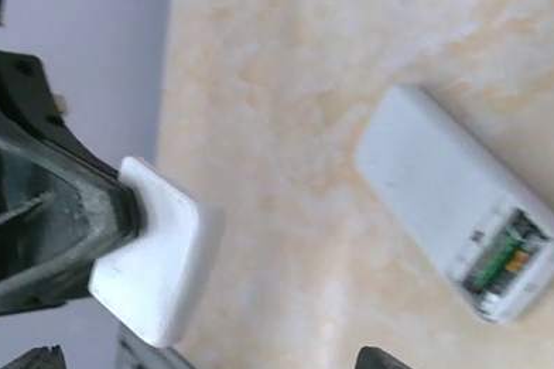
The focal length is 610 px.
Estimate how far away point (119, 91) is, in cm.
71.3
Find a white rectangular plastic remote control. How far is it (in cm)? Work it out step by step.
Location: (443, 200)
Edge pixels: (417, 243), (496, 158)
Size in the image = √((496 - 417)² + (243 - 158)²) = 116 px
Physical size ≈ 5.3 cm
Distance = focal length · physical size / size in the image = 610 · 5.3 / 116 = 27.9 cm
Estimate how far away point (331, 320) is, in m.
0.39
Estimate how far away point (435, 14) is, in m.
0.32
